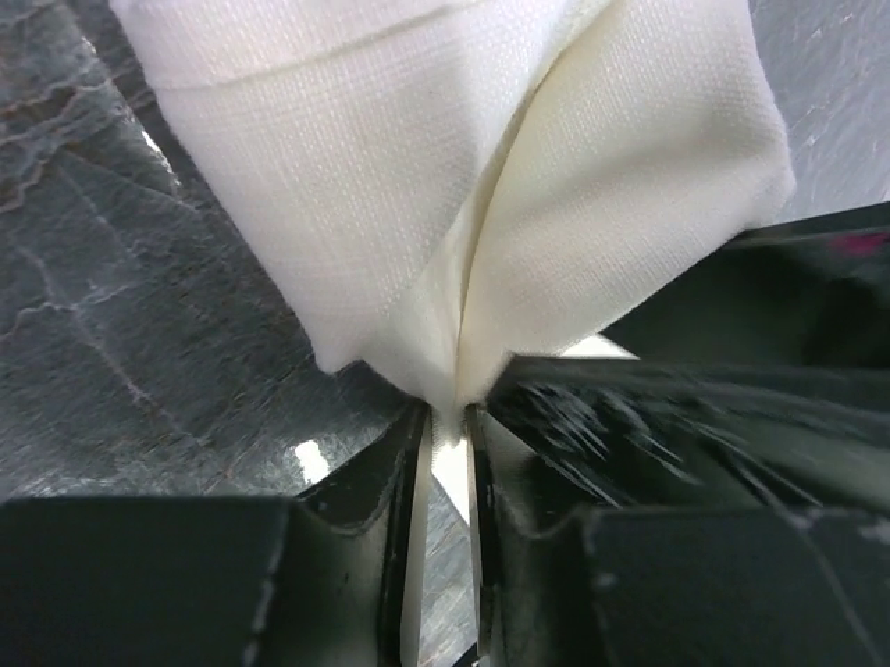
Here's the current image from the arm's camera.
how far sideways is the cloth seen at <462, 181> from the tool tip
(in cm)
Answer:
right 0.3 centimetres
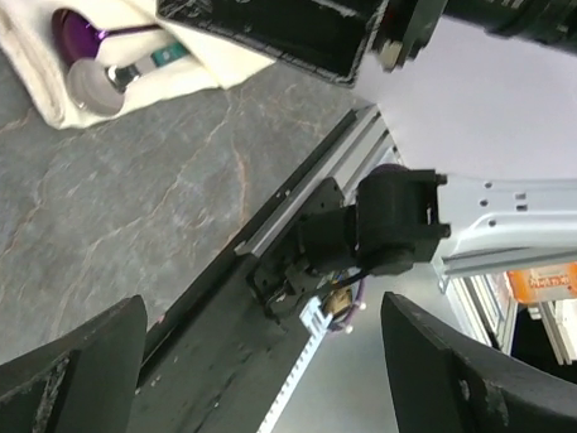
how far sideways is the cloth seen at <18, 17> from the tool tip
a: right 15.5 centimetres
b: left 15.5 centimetres
Answer:
b
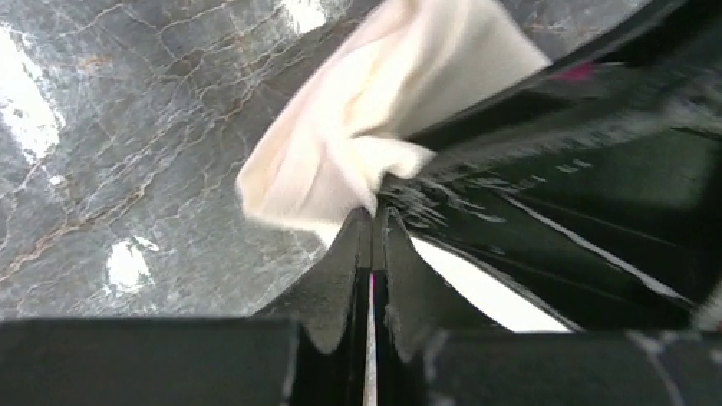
how far sideways is the cloth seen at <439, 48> from the tool tip
(in cm)
Answer:
right 1.8 centimetres
